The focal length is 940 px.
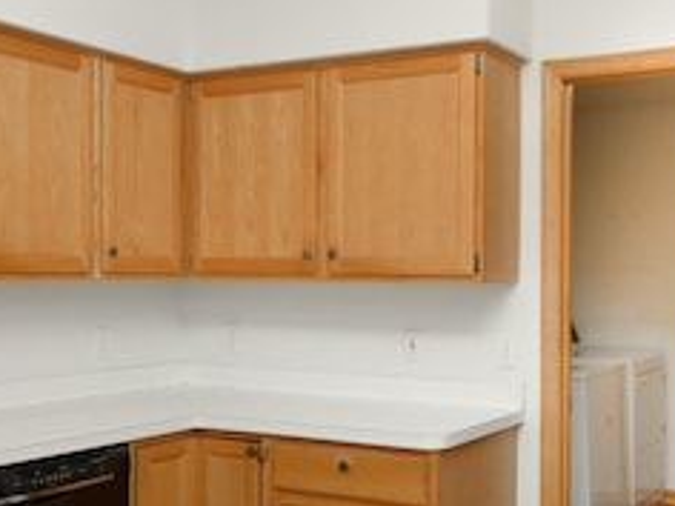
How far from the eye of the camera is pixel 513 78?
3199mm

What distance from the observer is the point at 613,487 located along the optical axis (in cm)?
456

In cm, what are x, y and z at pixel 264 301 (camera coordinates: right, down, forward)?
(-28, 20, 379)

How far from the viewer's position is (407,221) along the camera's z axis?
307cm

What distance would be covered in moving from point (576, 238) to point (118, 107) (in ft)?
11.0

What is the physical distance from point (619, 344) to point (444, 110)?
10.0ft

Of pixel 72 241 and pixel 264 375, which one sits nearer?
pixel 72 241

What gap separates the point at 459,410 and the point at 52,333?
58.3 inches

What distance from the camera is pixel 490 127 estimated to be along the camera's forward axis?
3.01 metres

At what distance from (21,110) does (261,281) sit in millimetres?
1153

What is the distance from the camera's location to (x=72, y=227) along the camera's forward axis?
3156 millimetres

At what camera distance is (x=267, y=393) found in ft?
12.1

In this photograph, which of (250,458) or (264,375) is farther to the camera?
(264,375)

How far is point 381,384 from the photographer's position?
349cm

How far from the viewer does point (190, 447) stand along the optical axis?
3.11 metres

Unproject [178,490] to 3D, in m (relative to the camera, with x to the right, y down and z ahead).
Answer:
(-0.50, 0.76, 3.07)

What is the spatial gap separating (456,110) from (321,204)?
1.91 feet

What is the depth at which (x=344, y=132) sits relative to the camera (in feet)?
10.5

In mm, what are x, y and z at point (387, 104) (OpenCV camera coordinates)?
(175, -493, 3124)

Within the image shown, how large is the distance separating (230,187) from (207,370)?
2.82 feet
